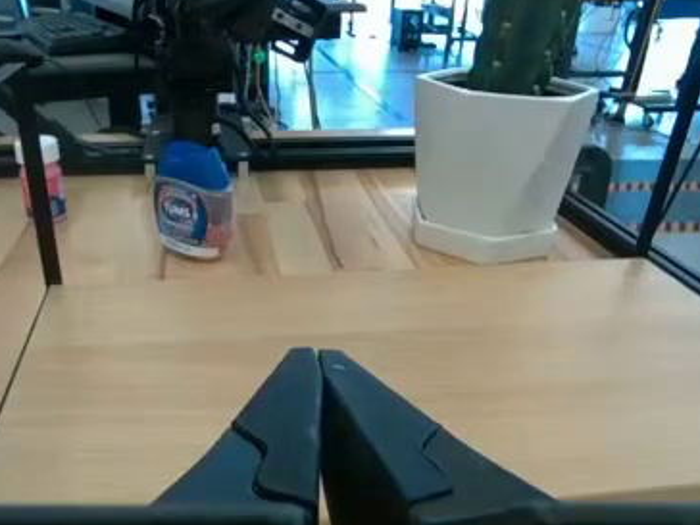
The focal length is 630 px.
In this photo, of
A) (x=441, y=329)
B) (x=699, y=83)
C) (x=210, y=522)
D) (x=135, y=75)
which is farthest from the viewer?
(x=135, y=75)

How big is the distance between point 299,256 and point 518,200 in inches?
7.22

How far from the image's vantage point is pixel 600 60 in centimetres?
391.2

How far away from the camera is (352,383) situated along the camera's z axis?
90 millimetres

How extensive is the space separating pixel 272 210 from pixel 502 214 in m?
0.22

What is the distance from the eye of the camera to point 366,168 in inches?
30.40

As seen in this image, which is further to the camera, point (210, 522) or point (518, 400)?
point (518, 400)

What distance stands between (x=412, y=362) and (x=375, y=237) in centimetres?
26.2

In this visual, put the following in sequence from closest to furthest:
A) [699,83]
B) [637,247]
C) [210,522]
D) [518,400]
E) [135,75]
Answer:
[210,522]
[518,400]
[699,83]
[637,247]
[135,75]

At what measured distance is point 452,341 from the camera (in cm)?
35.1

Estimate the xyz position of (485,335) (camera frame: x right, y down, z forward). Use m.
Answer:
(0.073, 0.041, 0.360)

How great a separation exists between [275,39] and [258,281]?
0.26 metres

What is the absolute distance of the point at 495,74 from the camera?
511mm

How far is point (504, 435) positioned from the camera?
0.941ft

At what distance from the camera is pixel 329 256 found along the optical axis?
53.9 cm

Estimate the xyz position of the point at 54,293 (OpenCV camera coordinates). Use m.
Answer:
(-0.181, 0.019, 0.363)

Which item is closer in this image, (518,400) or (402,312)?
(518,400)

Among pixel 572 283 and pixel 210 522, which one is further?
pixel 572 283

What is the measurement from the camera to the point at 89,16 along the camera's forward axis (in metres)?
1.25

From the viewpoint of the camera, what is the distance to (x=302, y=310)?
0.37m

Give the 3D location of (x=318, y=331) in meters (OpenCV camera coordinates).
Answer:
(-0.019, 0.039, 0.350)

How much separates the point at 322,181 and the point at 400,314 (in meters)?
0.37

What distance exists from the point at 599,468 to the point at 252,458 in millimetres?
245
